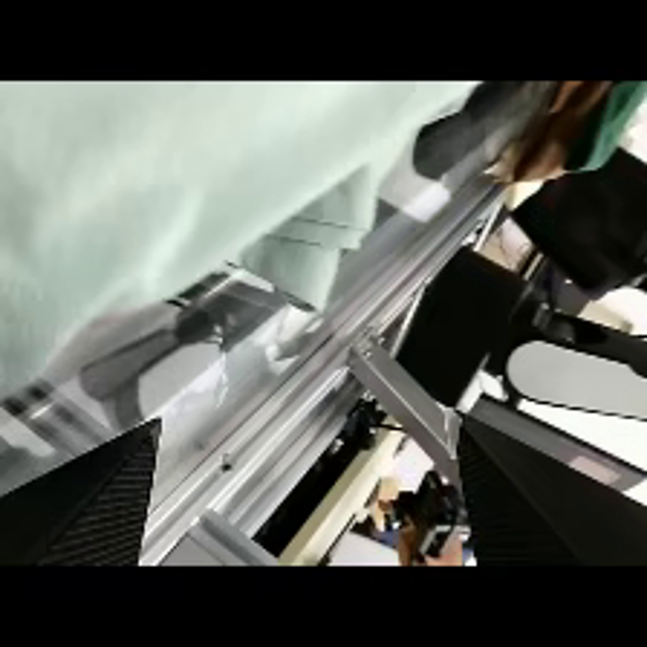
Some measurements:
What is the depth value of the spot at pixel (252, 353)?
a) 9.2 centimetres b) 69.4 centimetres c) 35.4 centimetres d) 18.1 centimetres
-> c
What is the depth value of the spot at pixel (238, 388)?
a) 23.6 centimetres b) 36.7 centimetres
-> b
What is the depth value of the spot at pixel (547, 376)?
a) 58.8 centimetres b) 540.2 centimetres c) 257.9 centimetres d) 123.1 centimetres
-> a
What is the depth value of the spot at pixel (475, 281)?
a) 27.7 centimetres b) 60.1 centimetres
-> b
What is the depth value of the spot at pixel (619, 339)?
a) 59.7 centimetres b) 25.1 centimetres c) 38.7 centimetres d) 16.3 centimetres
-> a
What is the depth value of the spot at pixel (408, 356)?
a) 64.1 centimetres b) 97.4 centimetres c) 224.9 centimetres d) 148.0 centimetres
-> a
